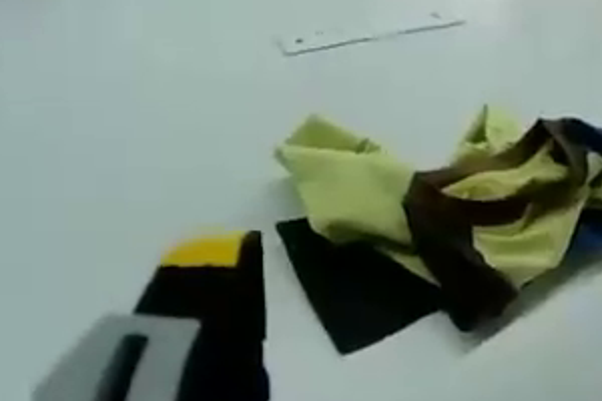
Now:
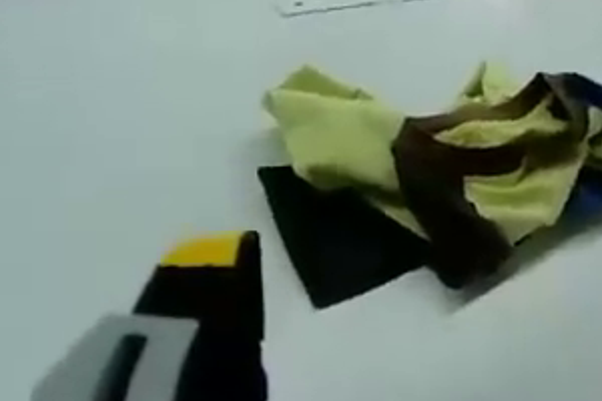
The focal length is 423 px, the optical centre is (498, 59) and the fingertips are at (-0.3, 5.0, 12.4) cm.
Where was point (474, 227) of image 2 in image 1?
[482, 275]
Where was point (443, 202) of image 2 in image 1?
[452, 249]
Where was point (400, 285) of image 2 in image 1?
[415, 331]
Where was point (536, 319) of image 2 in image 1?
[542, 356]
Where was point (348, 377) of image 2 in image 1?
out of view
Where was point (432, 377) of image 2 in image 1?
out of view
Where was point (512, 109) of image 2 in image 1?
[515, 156]
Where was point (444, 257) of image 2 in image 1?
[454, 300]
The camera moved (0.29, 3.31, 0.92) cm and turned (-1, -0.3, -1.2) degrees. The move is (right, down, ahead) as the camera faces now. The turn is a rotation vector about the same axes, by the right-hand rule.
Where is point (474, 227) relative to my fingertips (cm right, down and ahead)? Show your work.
Match in image 1: (482, 275)
Lens distortion: too large to triangulate
Depth ≈ 23.4 cm
Right of the camera ≈ -1.4 cm
Down from the camera ≈ 9.9 cm
Offset = (right, down, depth) − fingertips = (-1.4, 9.9, 23.4) − (-0.3, 5.0, 12.4) = (-1.1, 4.9, 11.0) cm
Between the fingers? no
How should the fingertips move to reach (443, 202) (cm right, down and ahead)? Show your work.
Match in image 1: (452, 249)
Lens distortion: too large to triangulate
Depth ≈ 24.0 cm
Right of the camera ≈ -3.2 cm
Down from the camera ≈ 8.5 cm
Offset = (right, down, depth) − fingertips = (-3.2, 8.5, 24.0) − (-0.3, 5.0, 12.4) = (-2.9, 3.5, 11.6) cm
Between the fingers? no
